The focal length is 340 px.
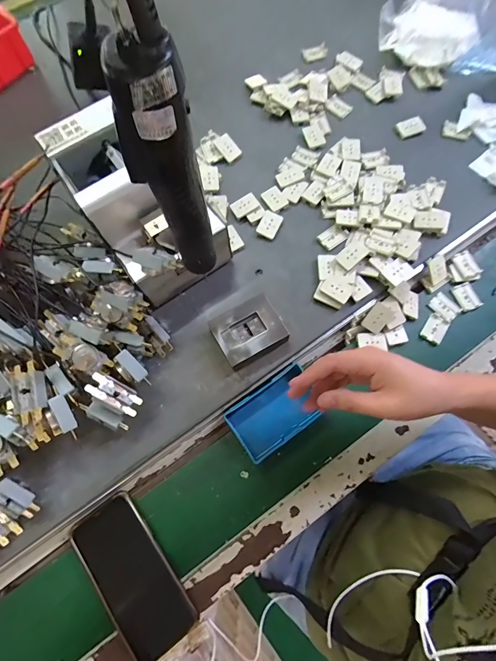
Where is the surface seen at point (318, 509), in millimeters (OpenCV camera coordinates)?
(83, 210, 402)

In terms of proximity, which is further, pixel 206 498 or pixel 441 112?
pixel 441 112

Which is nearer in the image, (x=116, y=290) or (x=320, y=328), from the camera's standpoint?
(x=116, y=290)

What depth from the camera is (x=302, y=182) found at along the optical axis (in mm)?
491

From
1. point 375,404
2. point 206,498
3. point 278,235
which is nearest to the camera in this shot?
point 375,404

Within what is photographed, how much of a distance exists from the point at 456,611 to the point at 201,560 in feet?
0.83

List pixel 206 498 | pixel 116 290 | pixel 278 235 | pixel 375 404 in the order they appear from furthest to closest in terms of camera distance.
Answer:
1. pixel 278 235
2. pixel 206 498
3. pixel 116 290
4. pixel 375 404

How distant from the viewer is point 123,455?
40.3cm

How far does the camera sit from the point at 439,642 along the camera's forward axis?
0.26m

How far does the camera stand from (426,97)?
0.53m

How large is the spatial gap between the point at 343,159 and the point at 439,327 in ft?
0.90

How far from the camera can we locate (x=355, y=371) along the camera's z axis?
0.31 metres

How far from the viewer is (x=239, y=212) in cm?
48.1

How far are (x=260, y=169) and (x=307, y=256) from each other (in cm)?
16.3

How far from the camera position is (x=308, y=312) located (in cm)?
44.5

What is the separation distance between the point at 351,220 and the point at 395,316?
0.14m

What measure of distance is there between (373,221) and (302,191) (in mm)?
110

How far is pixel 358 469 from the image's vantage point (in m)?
0.41

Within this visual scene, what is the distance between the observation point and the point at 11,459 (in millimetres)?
354

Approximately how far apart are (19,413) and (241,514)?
266 mm

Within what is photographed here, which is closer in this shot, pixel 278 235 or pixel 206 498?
pixel 206 498

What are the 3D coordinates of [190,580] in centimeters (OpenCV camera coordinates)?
(-6.4, 28.0, 38.3)

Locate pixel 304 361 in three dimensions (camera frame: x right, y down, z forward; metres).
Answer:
(0.075, 0.041, 0.455)
